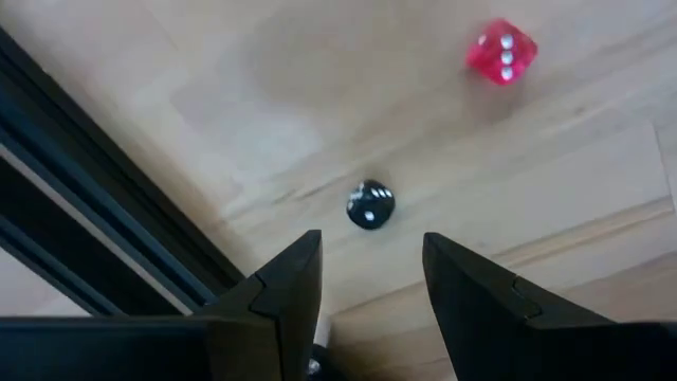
If a reach ended at the dark die @ 372,199 instead of the small red die @ 504,51, which way must the arm go to fix it, right or left?
right
In a 1x2 grid whose cells are indexed by decreasing x, which cell contains the small red die @ 504,51, column 0 or column 1?
column 0
Suppose the gripper picks items starting from the bottom of the frame and working up. Which of the dark die @ 372,199 or the small red die @ 504,51 does it pick first?
the dark die
